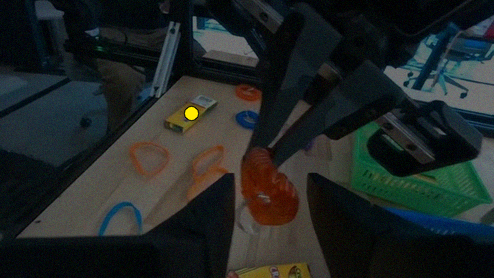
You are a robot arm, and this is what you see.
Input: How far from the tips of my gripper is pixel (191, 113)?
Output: 33.1 centimetres.
